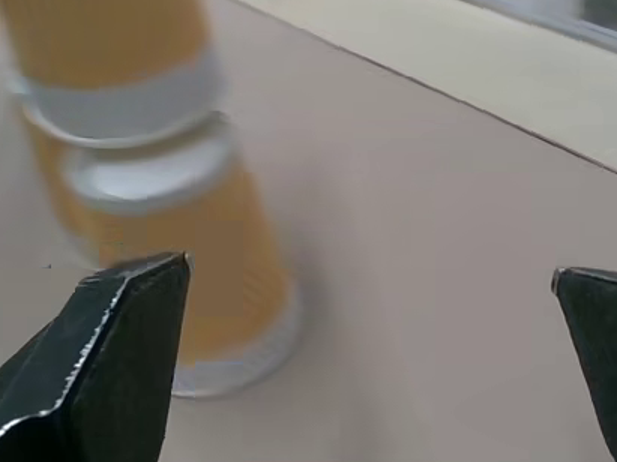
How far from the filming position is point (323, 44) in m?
0.41

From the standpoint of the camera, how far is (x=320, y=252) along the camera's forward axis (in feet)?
0.86

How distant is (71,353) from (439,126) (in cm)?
28.6

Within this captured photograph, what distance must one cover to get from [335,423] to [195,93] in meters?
0.12

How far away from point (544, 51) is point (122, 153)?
29.8 cm

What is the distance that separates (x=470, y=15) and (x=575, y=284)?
0.37m

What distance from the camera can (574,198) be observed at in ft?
0.88

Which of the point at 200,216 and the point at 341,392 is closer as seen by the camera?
the point at 200,216

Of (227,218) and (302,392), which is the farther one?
(302,392)

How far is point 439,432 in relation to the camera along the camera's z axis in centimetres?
19.3

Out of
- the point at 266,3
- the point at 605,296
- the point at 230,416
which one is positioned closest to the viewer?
the point at 605,296

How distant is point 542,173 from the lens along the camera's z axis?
284mm

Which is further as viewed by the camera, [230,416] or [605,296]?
[230,416]

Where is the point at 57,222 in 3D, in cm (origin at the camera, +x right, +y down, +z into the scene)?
(-12.4, -0.4, 30.0)

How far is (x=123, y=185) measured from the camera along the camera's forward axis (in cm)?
16.4

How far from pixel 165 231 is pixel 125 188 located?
1.6 centimetres

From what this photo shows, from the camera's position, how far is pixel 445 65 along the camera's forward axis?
0.37 meters

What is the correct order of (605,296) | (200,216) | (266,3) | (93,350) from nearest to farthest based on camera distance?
(93,350)
(605,296)
(200,216)
(266,3)

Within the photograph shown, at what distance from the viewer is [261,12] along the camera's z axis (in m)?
0.46

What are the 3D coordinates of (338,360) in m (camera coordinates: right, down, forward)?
(0.011, 0.048, 0.219)

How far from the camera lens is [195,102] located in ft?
0.56

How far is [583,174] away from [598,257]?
56mm

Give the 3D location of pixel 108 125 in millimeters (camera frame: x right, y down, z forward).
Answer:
(-55, -29, 166)
